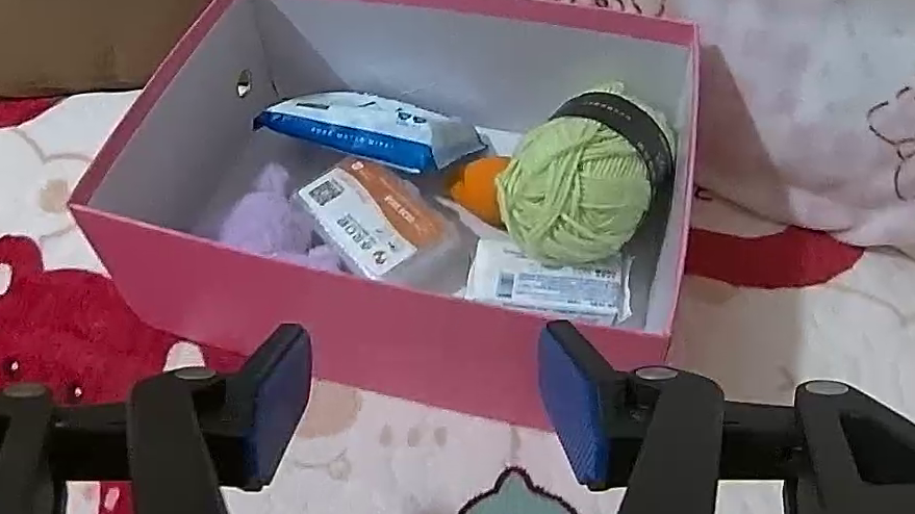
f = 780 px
With an aperture of 17 cm, is the gripper wide enough for the green yarn ball?
=> Yes
Starting from the green yarn ball, which way in the image do you go to reach the pink box at (480, 58): up or down?
=> Up
